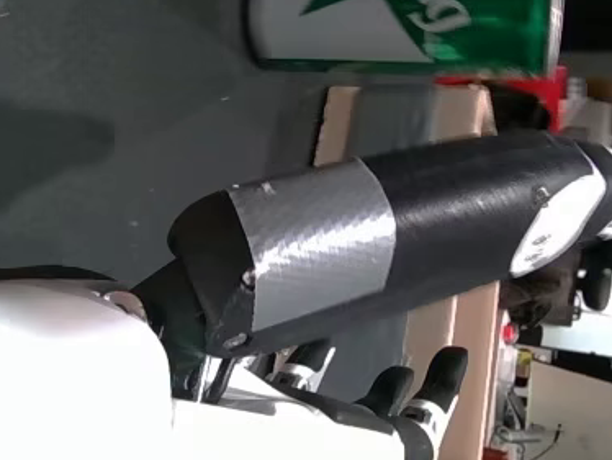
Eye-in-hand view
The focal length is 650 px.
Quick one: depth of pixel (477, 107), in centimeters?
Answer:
35.5 cm.
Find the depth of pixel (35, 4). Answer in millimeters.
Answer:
173 mm.
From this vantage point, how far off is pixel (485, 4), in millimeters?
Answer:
246 mm.
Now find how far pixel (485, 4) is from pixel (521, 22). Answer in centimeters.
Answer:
1.6 cm.
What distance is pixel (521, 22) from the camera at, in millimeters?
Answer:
243 mm.
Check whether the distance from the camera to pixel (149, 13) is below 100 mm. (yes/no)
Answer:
No.
